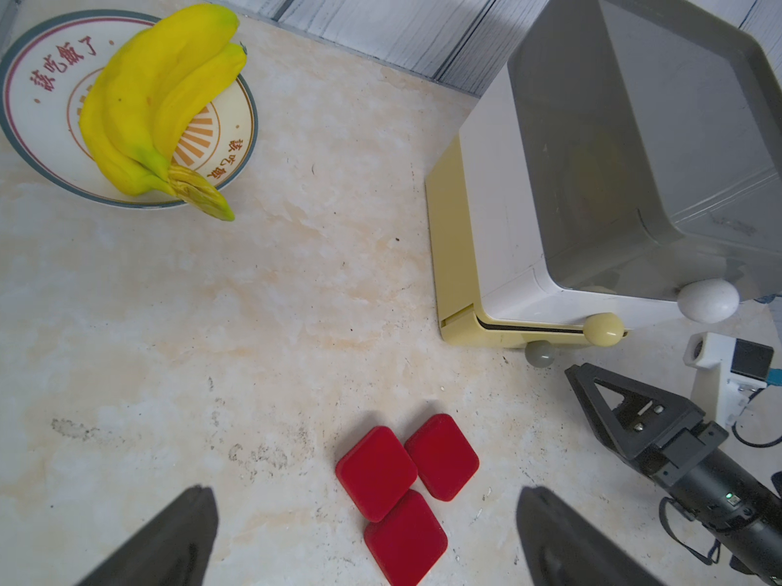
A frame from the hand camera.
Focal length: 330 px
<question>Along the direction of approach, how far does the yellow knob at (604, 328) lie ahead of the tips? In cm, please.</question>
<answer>17.7</answer>
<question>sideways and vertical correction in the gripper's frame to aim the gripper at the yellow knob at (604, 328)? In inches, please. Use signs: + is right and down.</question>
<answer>[+8.2, +1.9]</answer>
